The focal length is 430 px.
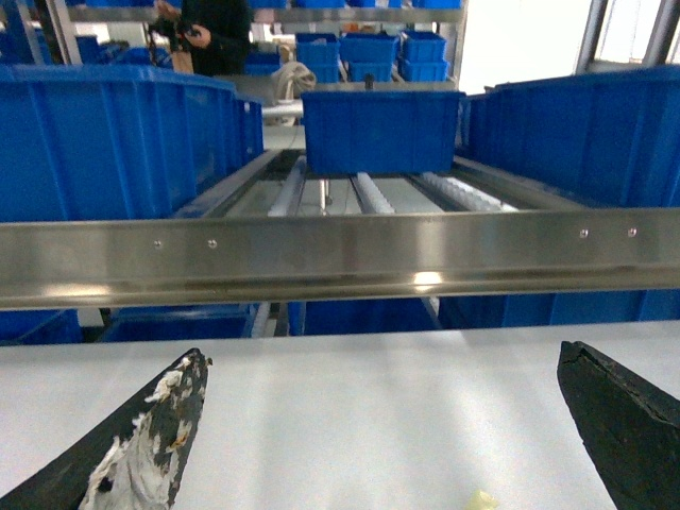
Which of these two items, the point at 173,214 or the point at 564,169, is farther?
the point at 564,169

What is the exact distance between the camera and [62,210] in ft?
1.448

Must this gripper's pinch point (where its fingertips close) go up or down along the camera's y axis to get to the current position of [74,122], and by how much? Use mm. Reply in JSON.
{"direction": "up", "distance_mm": 157}

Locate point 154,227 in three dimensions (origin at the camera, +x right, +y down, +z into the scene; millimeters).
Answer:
(-200, -36, 439)

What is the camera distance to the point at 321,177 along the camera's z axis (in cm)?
96.0

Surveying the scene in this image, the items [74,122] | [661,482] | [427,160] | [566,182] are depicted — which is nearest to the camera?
[661,482]

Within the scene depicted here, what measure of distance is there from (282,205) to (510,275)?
332mm

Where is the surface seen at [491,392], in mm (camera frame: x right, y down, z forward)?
(157, 145, 477)

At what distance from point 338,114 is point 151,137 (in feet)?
1.718

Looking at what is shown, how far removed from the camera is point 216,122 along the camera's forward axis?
2.311 ft

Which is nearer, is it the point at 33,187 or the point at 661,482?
the point at 661,482

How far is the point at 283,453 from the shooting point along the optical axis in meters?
0.407

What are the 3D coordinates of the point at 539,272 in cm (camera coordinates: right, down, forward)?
(22.0, 1.2, 50.0)

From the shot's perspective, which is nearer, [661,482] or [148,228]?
[661,482]

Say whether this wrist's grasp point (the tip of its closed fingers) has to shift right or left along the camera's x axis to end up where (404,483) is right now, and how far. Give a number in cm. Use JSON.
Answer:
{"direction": "right", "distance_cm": 3.9}

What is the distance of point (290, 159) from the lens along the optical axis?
1173 millimetres

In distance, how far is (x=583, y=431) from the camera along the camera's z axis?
9.2 cm

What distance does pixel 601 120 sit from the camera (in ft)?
1.849

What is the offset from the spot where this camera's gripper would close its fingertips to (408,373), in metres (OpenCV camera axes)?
(0.060, 0.108, 0.404)

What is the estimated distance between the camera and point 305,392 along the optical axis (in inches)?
18.81

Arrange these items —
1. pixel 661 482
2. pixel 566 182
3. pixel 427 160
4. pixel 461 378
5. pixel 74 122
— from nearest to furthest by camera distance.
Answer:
pixel 661 482
pixel 74 122
pixel 461 378
pixel 566 182
pixel 427 160

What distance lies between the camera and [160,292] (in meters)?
0.471

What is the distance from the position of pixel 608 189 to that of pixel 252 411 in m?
0.519

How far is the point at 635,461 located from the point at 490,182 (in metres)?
0.761

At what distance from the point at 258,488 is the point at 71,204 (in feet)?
1.117

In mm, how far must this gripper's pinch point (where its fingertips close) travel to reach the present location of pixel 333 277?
381

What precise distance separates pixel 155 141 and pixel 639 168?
54.9cm
